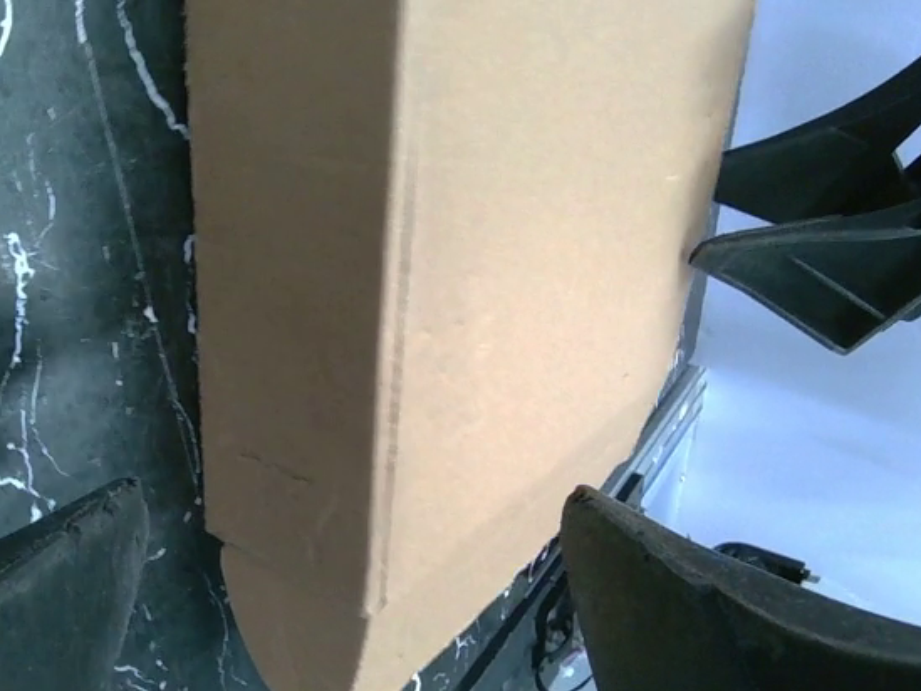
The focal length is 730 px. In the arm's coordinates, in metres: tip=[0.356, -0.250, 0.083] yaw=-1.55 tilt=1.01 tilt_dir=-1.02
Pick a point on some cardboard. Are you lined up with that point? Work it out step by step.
Cardboard: pixel (457, 150)
Spot straight below the gripper: (144, 414)
Error right in the picture ≈ 0.040 m
Error up in the picture ≈ 0.064 m
Picture right, in the arm's axes = (cos(yaw), sin(yaw)) = (cos(-1.55), sin(-1.55)) = (0.021, -1.000)
Picture up, in the arm's axes = (-sin(yaw), cos(yaw)) = (1.000, 0.021)
Move = error right * picture right + error up * picture up = 0.040 * (0.021, -1.000) + 0.064 * (1.000, 0.021) = (0.065, -0.039) m
New position = tip + move = (0.356, -0.250) + (0.065, -0.039) = (0.421, -0.289) m
Distance to move = sqrt(0.065^2 + (-0.039)^2) = 0.076 m
Lined up (within 0.02 m)? 0.076 >= 0.02, so no
